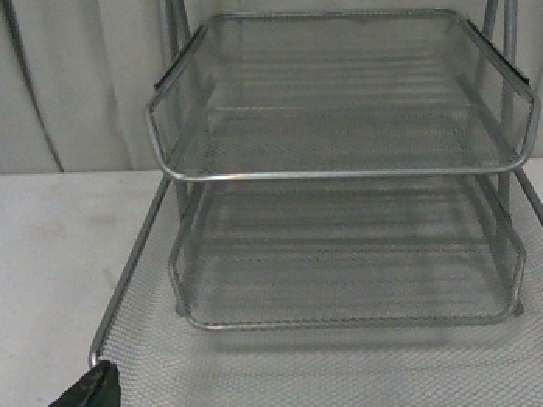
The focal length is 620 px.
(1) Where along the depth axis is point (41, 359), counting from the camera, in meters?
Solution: 0.495m
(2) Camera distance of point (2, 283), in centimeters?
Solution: 59.1cm
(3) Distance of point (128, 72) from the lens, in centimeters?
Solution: 68.8cm
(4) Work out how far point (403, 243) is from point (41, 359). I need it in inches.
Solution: 13.4in
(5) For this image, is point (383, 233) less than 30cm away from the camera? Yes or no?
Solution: no
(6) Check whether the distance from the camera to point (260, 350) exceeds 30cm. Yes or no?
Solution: yes
